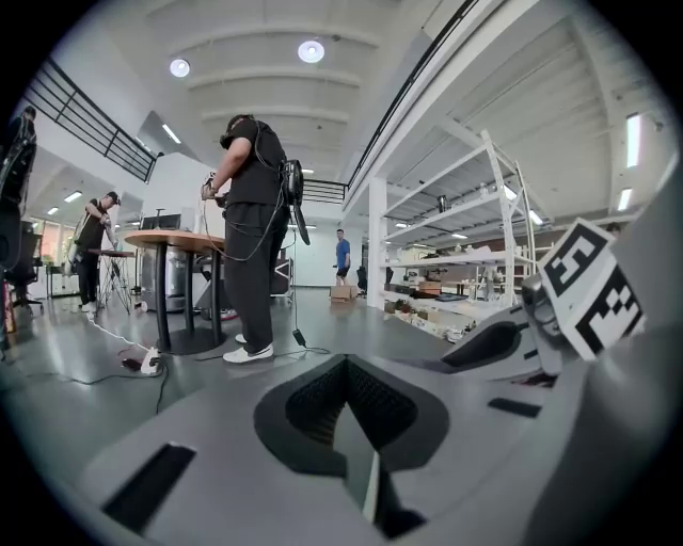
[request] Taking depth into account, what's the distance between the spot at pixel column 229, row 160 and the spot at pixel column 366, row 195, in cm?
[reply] 332.1 cm.
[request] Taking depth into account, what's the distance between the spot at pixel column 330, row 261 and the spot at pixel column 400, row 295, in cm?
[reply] 424.5 cm.
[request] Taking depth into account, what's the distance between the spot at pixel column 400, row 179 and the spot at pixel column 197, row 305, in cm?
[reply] 405.2 cm.
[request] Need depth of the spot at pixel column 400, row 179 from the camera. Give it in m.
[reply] 3.048 m.
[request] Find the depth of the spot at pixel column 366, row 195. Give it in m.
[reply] 3.491 m.
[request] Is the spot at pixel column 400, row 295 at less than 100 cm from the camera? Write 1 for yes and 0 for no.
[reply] 0
